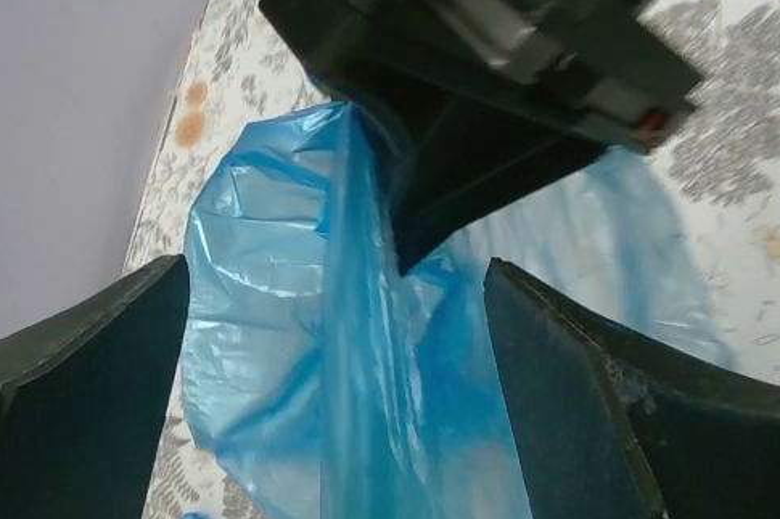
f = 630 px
[request] In this image, how far are the gripper's fingertips from the trash bag located at (x=343, y=391) (centimeters)? A rough figure will do.
[reply] It measures 3 cm.
